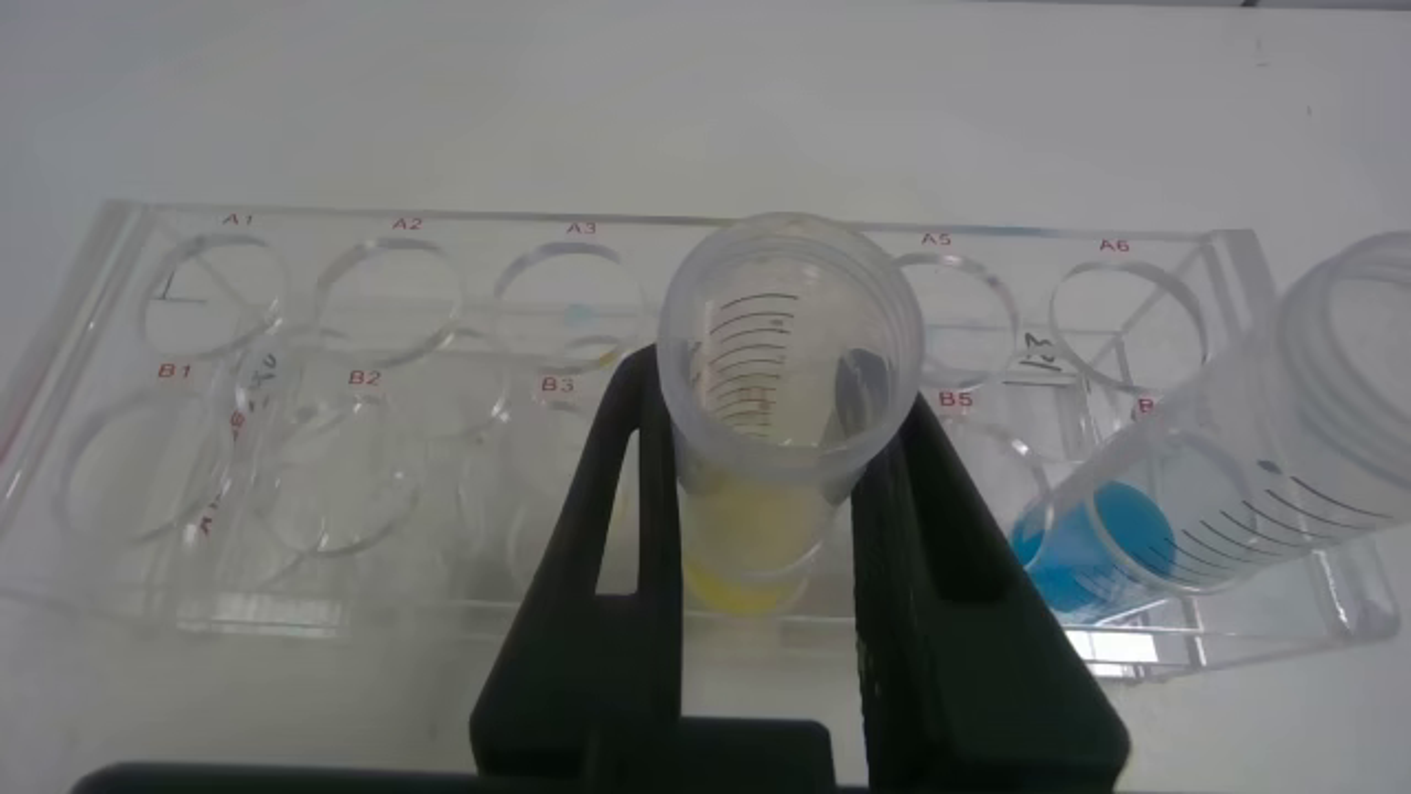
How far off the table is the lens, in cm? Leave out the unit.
19.1
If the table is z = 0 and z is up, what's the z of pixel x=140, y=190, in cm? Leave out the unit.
0.0
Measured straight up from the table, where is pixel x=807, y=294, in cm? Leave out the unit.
10.3
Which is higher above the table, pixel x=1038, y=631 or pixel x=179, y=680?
pixel x=1038, y=631
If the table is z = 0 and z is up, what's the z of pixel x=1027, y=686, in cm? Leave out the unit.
11.5
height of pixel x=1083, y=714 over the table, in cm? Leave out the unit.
11.6
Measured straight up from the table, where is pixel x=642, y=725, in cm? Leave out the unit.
11.6
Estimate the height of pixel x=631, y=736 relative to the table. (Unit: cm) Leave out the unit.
11.7
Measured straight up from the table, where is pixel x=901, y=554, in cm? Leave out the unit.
10.5
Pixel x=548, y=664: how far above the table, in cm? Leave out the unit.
11.2
